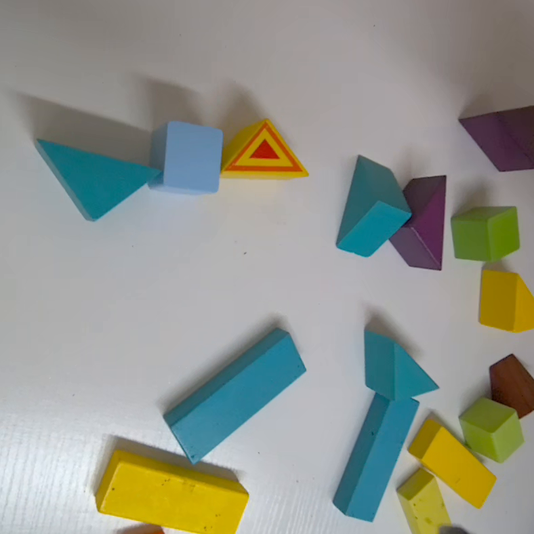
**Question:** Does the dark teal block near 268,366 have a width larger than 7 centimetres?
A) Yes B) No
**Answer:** B)

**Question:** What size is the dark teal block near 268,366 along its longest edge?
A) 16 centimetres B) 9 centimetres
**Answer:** B)

